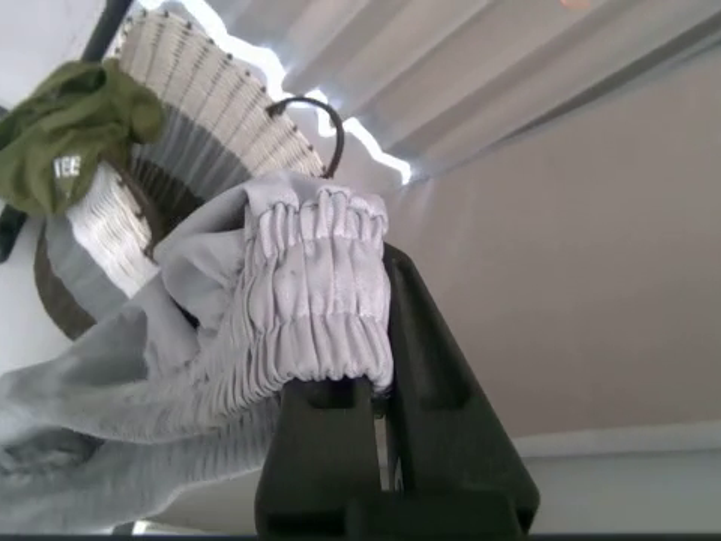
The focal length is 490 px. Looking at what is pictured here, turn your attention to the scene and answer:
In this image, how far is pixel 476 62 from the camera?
1.359m

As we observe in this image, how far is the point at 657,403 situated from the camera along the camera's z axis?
886 millimetres

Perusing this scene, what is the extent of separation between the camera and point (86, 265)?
2.070ft

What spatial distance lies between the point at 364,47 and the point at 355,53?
3.0cm

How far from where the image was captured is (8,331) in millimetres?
772

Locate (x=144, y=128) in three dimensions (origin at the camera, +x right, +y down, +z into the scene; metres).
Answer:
(-0.240, -0.158, 0.523)

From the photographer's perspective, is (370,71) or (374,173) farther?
(374,173)

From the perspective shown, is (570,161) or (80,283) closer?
(80,283)

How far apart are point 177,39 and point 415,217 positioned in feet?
2.908

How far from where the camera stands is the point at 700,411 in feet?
2.768

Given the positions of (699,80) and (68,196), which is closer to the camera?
(68,196)

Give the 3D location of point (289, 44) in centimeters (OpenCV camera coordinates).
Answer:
(-20.2, -63.4, 135.5)

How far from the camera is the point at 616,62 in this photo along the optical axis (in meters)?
1.341

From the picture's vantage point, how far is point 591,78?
4.530 ft

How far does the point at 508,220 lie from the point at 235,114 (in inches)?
29.66

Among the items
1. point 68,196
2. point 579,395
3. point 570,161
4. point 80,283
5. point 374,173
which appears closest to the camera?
point 68,196

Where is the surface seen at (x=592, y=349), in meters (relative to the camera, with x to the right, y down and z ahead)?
(0.456, 0.156, 0.993)

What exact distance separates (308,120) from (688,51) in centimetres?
97.7

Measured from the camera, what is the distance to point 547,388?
101.1cm

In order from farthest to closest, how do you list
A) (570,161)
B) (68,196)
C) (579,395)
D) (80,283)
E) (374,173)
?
(374,173) → (570,161) → (579,395) → (80,283) → (68,196)

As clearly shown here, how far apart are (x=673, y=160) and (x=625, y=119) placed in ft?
0.542

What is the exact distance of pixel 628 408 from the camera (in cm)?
91.0

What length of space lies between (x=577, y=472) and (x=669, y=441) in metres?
0.162
